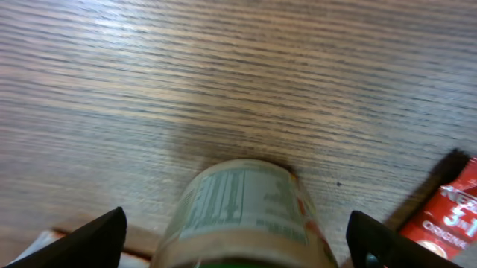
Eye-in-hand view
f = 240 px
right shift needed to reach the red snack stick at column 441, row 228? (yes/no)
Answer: yes
